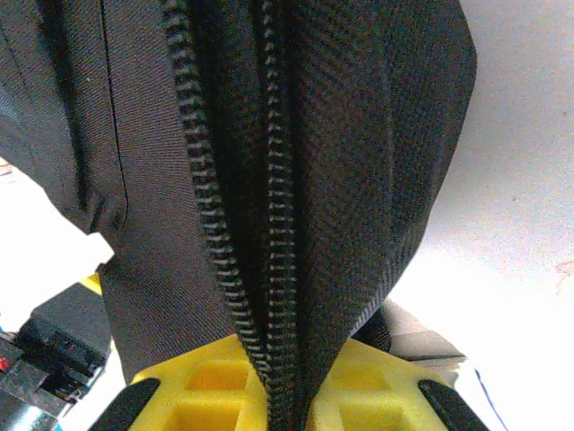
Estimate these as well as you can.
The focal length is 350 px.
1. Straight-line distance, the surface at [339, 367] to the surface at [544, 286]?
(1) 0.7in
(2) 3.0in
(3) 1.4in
2
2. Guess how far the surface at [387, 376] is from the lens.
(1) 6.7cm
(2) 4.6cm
1
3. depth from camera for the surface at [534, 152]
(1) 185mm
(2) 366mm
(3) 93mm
3
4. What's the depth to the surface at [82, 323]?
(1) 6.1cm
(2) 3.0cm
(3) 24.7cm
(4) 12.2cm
3
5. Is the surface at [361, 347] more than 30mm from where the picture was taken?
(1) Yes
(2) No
1
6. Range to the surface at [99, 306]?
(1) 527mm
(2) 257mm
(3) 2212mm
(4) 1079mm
2
